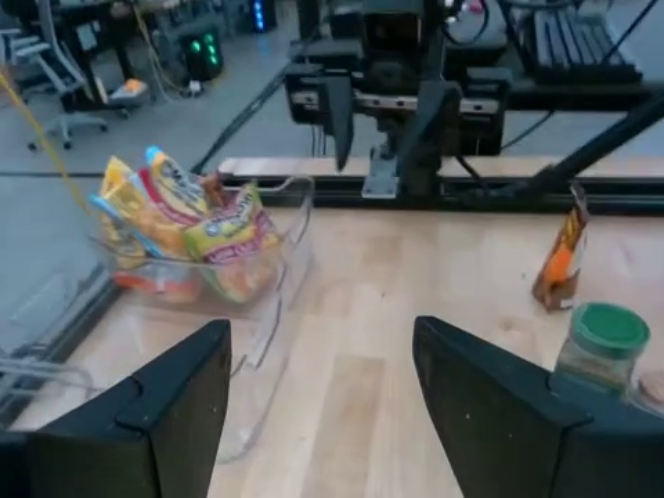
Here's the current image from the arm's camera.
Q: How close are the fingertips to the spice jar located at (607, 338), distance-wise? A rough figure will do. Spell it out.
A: eleven inches
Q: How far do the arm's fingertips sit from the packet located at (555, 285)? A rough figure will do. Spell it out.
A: seventeen inches
